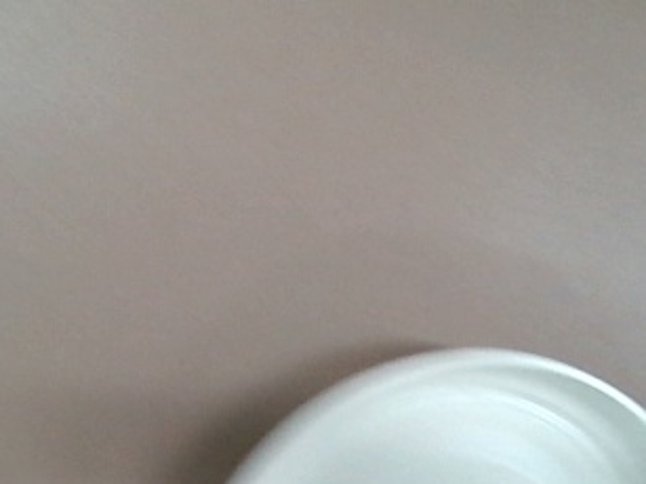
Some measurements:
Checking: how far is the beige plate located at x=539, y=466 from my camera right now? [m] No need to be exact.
Approx. 0.30 meters.
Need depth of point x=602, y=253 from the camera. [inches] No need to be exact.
Approx. 12 inches.
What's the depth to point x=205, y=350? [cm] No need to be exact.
Approx. 27 centimeters.
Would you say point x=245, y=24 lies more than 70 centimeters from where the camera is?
Nope.
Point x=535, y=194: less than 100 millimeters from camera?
Nope.
